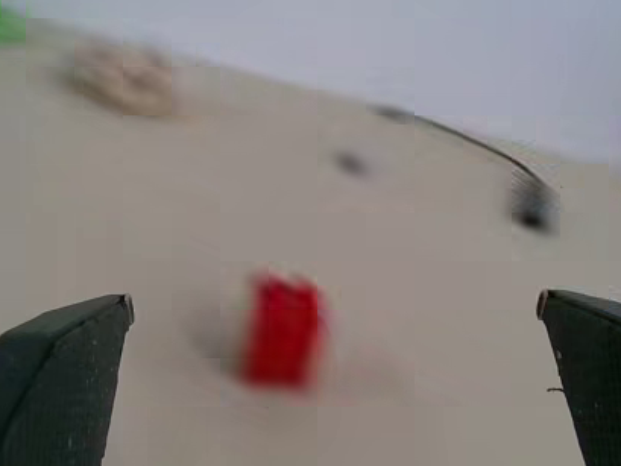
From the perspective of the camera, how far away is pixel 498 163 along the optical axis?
2.370 ft

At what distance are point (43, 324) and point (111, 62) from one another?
47.9 centimetres

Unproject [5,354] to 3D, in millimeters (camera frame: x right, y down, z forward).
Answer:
(-37, 15, 70)

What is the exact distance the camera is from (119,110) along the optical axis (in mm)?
529

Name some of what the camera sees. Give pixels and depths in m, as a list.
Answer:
- red cube (283,328): 0.248 m

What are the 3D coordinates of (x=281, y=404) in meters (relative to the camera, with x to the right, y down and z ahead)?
(-0.013, 0.076, 0.260)

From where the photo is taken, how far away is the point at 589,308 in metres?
0.09

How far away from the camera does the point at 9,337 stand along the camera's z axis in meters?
0.07

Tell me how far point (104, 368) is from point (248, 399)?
17.6 cm

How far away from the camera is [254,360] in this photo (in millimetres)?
260

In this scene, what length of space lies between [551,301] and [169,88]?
47.7cm

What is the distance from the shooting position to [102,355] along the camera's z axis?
90 millimetres

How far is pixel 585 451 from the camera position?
0.286 feet

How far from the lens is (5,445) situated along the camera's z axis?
0.194ft
